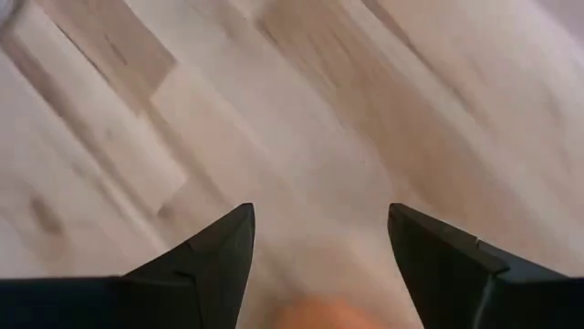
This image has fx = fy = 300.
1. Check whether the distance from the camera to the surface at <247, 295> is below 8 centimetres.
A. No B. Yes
A
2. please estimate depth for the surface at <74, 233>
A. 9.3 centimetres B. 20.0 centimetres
B
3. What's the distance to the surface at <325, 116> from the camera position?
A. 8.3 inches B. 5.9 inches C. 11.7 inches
B
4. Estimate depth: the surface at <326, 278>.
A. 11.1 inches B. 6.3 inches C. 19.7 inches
B
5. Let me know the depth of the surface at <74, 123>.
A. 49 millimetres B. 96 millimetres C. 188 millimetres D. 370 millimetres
C
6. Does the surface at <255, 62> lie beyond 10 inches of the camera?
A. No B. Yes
A
